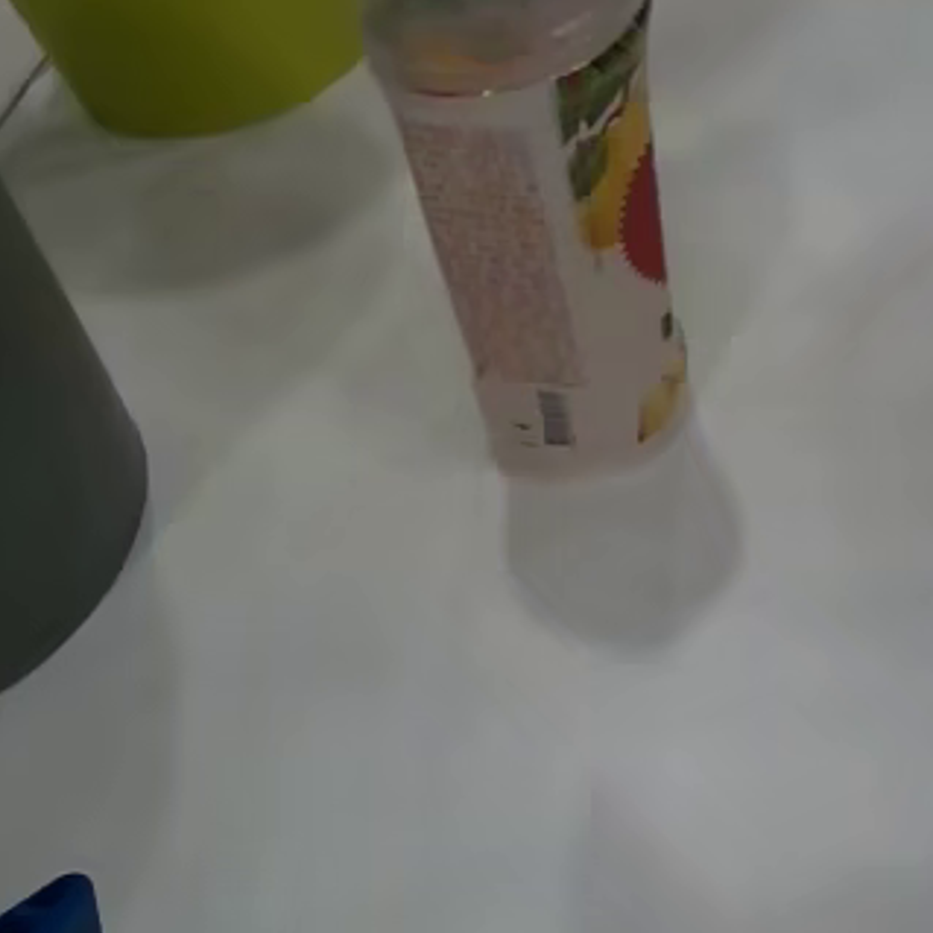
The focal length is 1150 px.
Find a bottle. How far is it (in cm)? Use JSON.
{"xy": [507, 16], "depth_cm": 23.9}
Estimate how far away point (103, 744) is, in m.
0.347
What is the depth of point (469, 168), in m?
0.268
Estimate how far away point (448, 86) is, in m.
0.250
